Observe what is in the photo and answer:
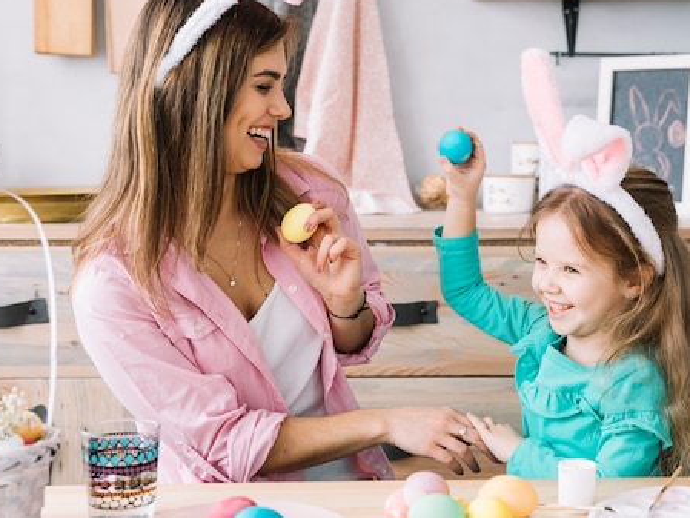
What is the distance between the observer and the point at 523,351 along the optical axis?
1.70 meters

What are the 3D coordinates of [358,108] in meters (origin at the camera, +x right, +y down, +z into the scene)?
(0.03, -0.38, 2.59)

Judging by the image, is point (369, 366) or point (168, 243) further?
point (369, 366)

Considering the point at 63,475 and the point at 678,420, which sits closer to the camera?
the point at 678,420

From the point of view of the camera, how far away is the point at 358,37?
2596mm

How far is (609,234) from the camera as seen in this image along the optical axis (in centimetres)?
150

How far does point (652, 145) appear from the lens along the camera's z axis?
8.14 ft

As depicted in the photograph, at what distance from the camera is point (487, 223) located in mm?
2283

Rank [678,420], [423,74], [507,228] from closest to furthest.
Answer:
1. [678,420]
2. [507,228]
3. [423,74]

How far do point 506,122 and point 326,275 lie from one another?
4.10 feet

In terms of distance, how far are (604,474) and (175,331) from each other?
624 mm

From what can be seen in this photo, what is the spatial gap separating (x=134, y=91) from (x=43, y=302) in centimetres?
86

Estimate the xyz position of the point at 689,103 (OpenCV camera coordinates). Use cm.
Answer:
(82, -37, 243)

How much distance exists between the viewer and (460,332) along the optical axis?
2228 millimetres

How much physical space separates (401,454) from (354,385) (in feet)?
0.59

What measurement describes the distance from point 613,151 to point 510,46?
138cm

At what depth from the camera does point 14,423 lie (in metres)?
1.02

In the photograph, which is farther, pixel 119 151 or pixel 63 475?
pixel 63 475

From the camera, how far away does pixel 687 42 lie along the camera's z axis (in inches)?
106

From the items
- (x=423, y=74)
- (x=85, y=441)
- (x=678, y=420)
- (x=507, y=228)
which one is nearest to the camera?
(x=85, y=441)

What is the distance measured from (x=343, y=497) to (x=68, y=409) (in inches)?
48.5

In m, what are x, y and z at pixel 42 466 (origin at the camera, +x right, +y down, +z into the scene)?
(-0.29, 0.20, 1.02)

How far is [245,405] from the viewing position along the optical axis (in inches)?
59.5
